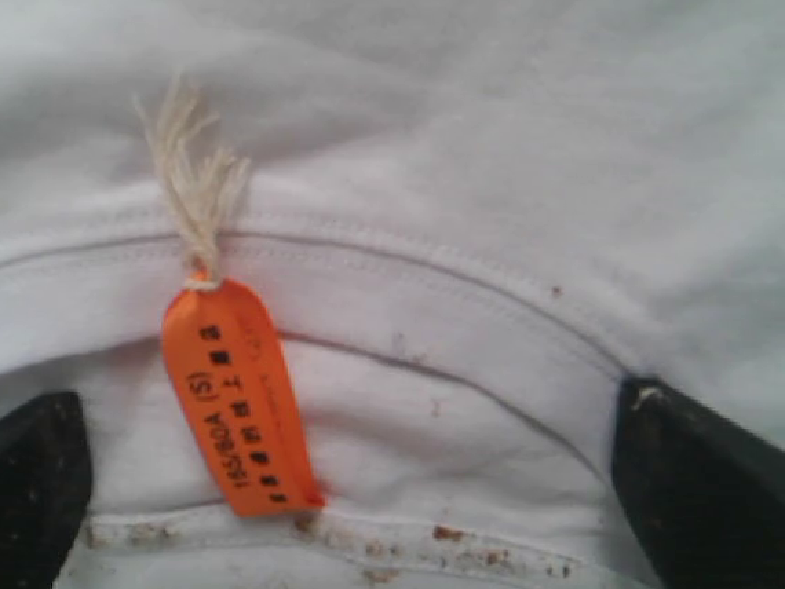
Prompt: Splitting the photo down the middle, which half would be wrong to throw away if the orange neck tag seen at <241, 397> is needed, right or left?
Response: left

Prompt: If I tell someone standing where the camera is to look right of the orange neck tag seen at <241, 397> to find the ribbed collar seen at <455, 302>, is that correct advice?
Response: yes

